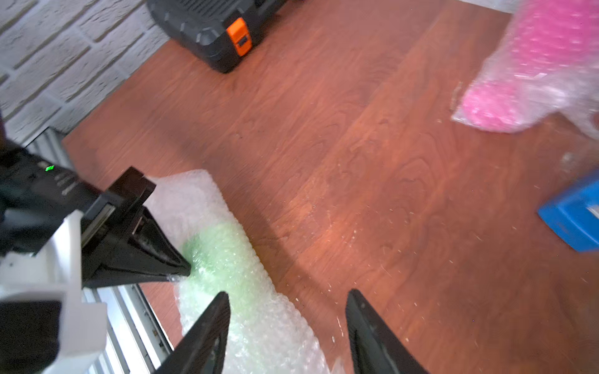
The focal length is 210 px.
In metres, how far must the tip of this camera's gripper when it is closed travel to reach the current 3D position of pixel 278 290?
0.19

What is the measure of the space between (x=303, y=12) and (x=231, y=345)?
55.0 centimetres

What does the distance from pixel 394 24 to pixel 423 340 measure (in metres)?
0.46

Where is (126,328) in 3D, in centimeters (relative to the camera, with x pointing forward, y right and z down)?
(30.2, -23.4, 19.4)

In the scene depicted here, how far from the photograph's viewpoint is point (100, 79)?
0.53 metres

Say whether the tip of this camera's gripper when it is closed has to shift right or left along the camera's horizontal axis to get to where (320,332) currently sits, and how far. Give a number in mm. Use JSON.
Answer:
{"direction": "right", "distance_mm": 35}

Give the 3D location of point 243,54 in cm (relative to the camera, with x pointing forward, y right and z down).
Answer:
(42.5, -9.3, -24.5)

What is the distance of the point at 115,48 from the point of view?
1.686ft

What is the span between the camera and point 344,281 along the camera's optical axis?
0.844ft

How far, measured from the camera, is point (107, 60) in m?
0.52

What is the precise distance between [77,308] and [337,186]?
0.877 feet

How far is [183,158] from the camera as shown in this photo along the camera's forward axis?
1.242ft

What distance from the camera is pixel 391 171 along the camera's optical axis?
290mm

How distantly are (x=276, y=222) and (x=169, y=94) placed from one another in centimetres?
35.8

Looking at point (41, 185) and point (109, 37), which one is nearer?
point (41, 185)

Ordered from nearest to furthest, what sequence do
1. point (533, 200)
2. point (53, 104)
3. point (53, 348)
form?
point (53, 348) → point (533, 200) → point (53, 104)

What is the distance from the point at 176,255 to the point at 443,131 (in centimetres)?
36.7

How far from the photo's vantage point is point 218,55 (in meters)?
0.40

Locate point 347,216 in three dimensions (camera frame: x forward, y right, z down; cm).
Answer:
(28.2, 7.7, 4.1)

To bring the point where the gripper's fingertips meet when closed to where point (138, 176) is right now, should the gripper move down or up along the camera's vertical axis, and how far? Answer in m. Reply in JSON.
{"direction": "up", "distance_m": 0.057}

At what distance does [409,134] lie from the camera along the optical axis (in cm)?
30.2

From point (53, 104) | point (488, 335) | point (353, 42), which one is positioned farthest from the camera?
point (53, 104)

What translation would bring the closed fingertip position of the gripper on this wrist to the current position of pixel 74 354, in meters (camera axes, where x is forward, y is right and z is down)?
(0.010, -0.109, 0.030)

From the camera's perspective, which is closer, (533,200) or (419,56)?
(533,200)

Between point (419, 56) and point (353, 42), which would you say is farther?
point (353, 42)

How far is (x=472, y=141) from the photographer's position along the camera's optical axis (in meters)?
0.28

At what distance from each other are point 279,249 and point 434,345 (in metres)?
0.20
